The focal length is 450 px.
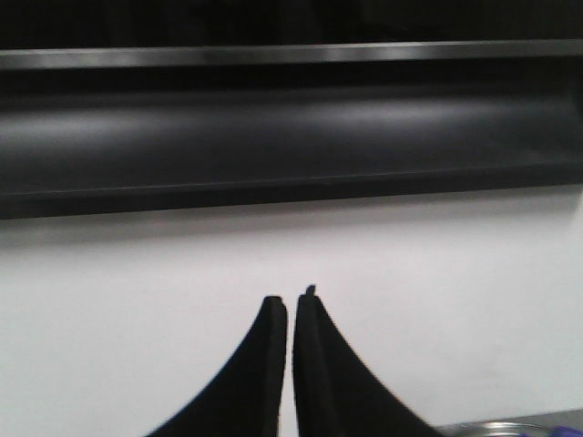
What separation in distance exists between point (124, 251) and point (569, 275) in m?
0.493

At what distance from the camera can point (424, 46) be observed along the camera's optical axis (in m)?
0.397

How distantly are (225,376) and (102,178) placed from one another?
1.158 ft

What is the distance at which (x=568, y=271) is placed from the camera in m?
0.518

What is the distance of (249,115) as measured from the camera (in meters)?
0.413

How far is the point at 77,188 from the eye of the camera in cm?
38.2

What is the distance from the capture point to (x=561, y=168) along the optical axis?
0.427 metres

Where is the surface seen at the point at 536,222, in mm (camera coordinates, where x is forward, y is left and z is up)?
(504, -272, -25)

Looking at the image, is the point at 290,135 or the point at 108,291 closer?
the point at 290,135

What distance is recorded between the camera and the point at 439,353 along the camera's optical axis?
0.520 meters

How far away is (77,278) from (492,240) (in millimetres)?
442

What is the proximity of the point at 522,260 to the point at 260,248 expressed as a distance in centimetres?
29.6

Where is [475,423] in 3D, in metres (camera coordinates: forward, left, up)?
(0.533, -0.215, -0.262)

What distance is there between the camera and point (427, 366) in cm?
52.2

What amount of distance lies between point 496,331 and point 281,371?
51.1cm

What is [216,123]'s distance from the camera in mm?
408

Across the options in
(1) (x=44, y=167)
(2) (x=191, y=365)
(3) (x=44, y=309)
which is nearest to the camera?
(1) (x=44, y=167)

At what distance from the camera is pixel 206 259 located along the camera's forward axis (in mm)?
470

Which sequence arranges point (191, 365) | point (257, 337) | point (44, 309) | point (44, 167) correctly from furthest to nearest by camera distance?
point (191, 365)
point (44, 309)
point (44, 167)
point (257, 337)

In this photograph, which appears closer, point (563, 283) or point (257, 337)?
point (257, 337)

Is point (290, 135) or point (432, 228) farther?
point (432, 228)

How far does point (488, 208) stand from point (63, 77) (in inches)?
17.37

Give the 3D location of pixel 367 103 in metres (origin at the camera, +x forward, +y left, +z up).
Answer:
(0.427, -0.072, 0.092)
